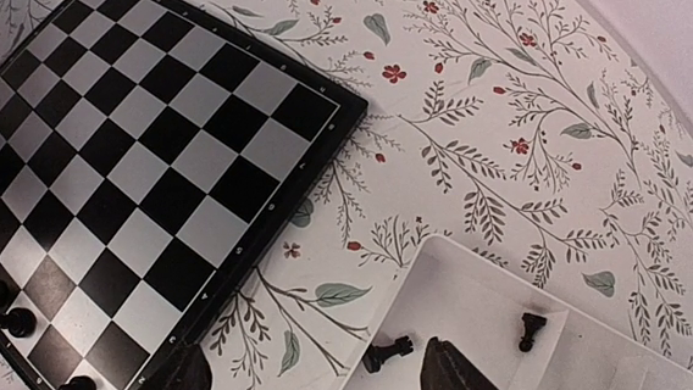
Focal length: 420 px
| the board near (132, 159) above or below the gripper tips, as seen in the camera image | above |
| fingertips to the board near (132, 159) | 20 cm |
